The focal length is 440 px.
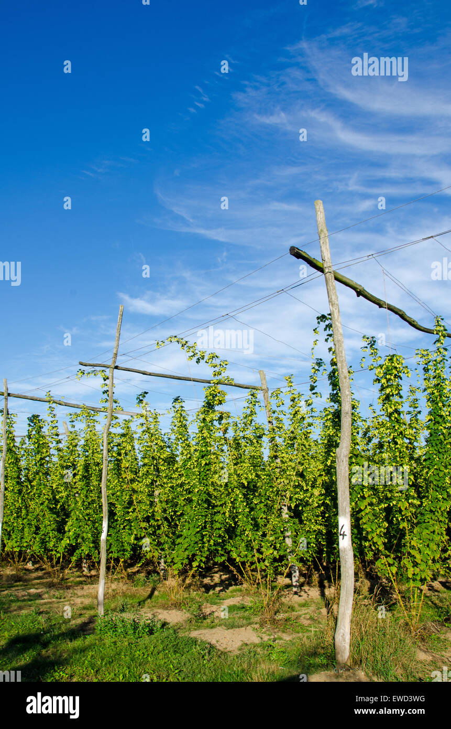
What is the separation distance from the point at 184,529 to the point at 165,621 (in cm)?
259

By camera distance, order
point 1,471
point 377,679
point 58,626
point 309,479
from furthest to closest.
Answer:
point 1,471, point 309,479, point 58,626, point 377,679

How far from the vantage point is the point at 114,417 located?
1535 cm

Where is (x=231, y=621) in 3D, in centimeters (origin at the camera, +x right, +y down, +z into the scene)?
(16, 696, 1195)

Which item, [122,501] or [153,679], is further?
[122,501]

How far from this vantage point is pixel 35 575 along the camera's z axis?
18938 millimetres

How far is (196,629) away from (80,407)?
9638mm

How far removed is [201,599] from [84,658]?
6212 millimetres

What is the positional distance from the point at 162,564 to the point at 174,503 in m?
2.48

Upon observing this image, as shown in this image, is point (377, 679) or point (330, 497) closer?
point (377, 679)

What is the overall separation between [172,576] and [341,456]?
9.49m

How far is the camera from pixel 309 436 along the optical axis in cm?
1395

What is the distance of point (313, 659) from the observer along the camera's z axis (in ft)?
28.5

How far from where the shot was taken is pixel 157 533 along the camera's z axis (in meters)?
14.7

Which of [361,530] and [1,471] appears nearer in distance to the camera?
[361,530]

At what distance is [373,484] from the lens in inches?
454

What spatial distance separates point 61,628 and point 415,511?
946 centimetres

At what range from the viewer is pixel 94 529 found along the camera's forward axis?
16.5 meters

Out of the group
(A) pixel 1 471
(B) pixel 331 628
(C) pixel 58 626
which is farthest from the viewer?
(A) pixel 1 471

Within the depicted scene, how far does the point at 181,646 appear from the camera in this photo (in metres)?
9.74

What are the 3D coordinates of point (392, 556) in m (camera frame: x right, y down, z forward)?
(4.23, 4.86, 11.16)

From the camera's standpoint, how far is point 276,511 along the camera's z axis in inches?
527
